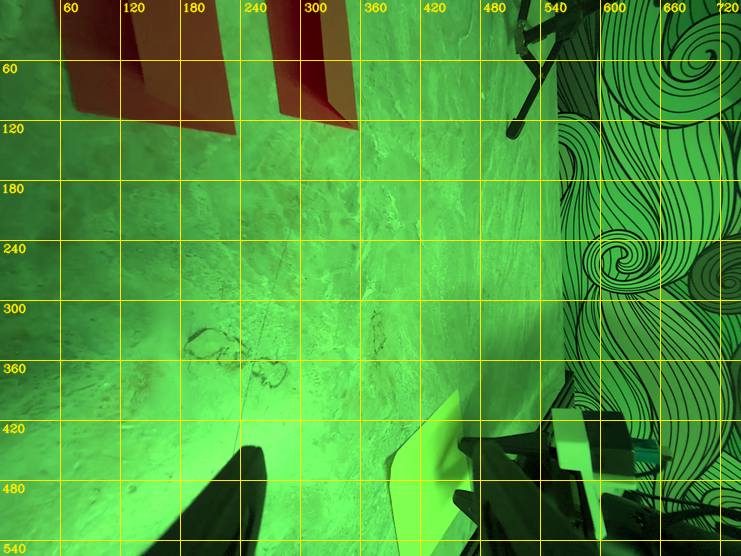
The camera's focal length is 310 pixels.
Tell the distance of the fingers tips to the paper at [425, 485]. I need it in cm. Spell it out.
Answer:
twenty-three centimetres
